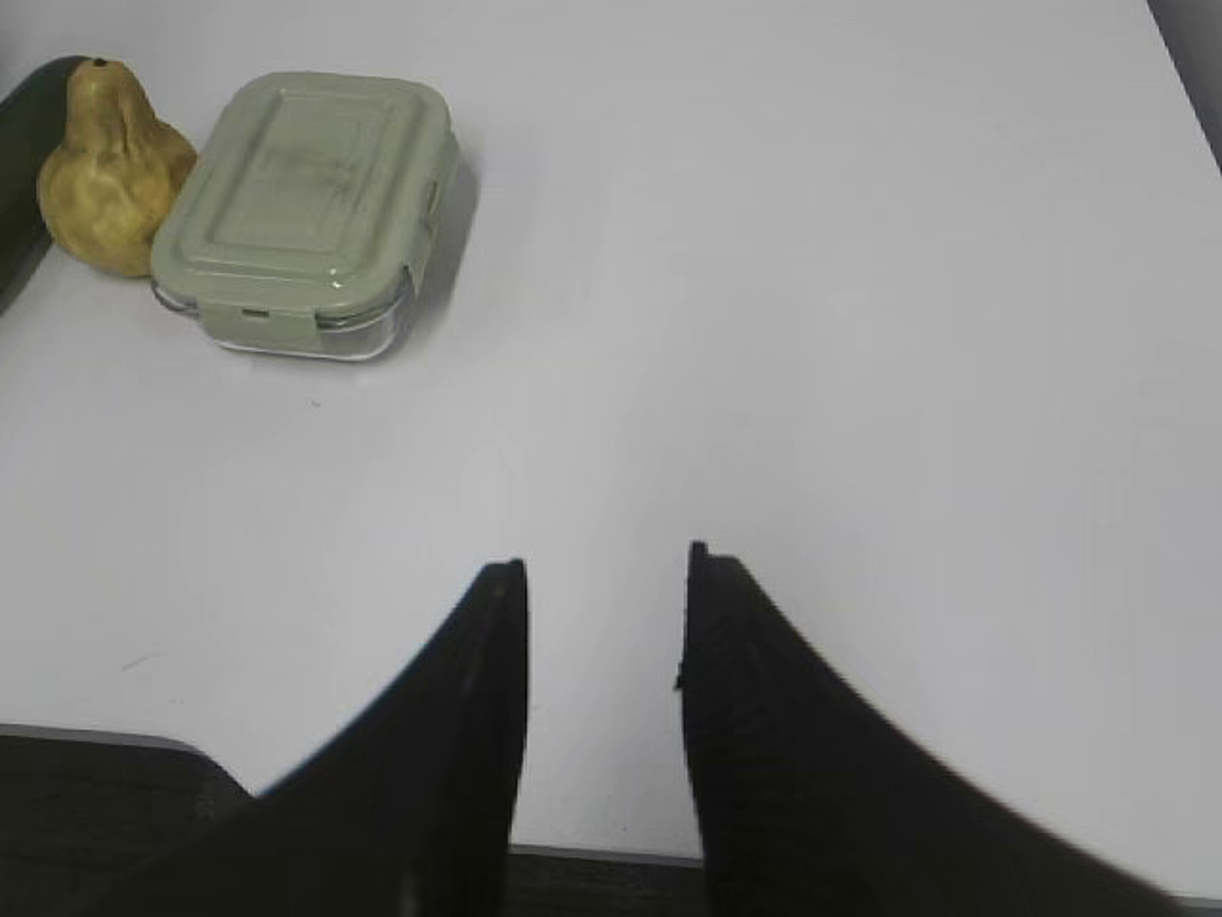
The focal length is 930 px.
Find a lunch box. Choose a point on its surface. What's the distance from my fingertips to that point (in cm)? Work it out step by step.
Where the fingertips would meet: pixel (606, 620), depth ≈ 12.1 cm
Lunch box: pixel (306, 209), depth ≈ 38.2 cm
Forward = object depth - fingertip depth = 38.2 - 12.1 = 26.1 cm
Right of the fingertips ≈ -12.4 cm
Down from the fingertips ≈ -11.2 cm
Distance = sqrt(forward^2 + right^2 + down^2) = sqrt(26.1^2 + (-12.4)^2 + (-11.2)^2) = 31.0 cm
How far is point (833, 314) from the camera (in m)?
0.432
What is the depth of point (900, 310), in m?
0.434
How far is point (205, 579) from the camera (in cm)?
35.5
